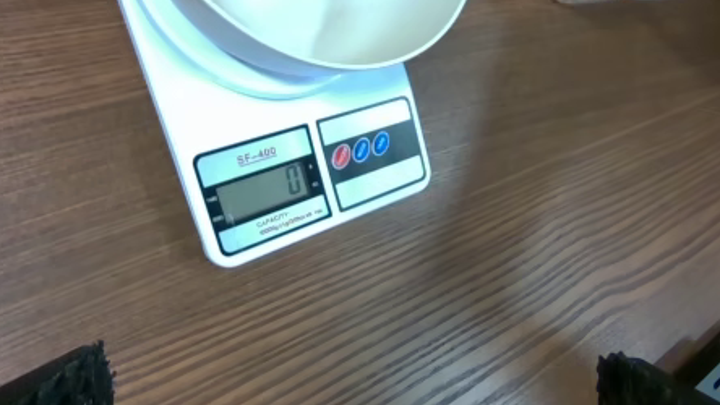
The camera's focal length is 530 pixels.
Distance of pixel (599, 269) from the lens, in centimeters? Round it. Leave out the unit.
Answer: 44
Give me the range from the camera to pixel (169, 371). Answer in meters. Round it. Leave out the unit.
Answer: 0.27
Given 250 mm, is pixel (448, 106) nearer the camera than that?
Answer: No
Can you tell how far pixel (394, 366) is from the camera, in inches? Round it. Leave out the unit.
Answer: 13
